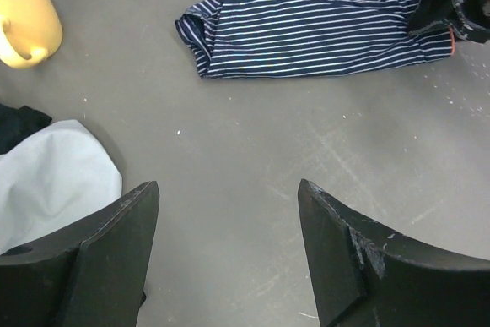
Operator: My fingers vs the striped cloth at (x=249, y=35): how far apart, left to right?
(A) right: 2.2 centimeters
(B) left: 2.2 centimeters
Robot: (A) right: 2.2 centimeters
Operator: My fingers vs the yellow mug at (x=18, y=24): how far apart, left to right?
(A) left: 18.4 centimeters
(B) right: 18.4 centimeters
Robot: (A) left: 18.4 centimeters
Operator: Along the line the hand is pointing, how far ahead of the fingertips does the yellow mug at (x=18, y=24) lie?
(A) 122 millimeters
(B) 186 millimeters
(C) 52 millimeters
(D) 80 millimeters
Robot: (B) 186 millimeters
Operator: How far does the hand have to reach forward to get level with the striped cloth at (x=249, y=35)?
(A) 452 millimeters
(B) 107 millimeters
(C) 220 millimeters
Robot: (C) 220 millimeters
